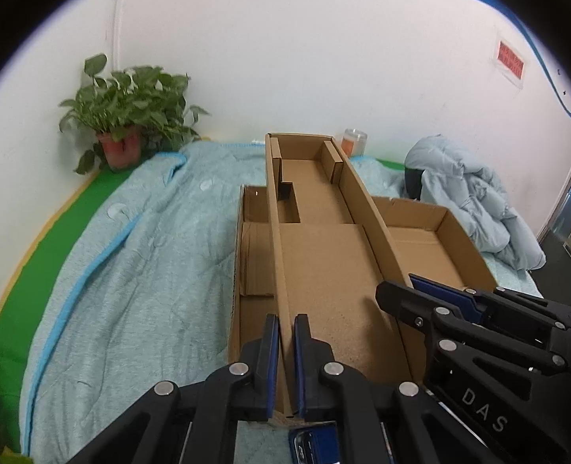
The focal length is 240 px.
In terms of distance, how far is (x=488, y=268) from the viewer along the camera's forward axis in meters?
0.327

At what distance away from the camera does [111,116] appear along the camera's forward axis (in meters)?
0.459

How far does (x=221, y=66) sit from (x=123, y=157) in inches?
16.84

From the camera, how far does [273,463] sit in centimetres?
16.2

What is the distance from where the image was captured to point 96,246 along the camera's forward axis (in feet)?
1.022

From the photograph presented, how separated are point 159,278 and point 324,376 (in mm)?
325

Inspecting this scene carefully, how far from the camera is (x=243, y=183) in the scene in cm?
56.9

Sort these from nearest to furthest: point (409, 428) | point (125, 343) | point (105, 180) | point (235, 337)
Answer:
point (409, 428) < point (235, 337) < point (125, 343) < point (105, 180)

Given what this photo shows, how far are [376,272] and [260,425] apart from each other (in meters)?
0.198

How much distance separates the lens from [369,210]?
19.5 cm

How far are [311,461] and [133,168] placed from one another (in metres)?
0.804

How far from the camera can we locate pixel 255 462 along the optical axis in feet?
0.530

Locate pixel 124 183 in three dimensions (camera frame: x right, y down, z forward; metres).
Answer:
(-0.367, -0.119, 0.462)

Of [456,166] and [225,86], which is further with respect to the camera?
[225,86]

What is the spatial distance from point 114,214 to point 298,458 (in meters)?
0.480

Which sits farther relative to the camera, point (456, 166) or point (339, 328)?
point (456, 166)

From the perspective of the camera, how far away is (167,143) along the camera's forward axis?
668 millimetres

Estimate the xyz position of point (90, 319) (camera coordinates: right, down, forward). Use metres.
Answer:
(-0.264, 0.109, 0.234)

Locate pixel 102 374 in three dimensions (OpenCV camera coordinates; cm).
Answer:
(-22.5, 16.5, 19.5)

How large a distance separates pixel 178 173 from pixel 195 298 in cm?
34.1

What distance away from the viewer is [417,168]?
559 millimetres

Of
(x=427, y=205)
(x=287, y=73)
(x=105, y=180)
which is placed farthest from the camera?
(x=287, y=73)

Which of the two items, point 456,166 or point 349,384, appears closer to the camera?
point 349,384
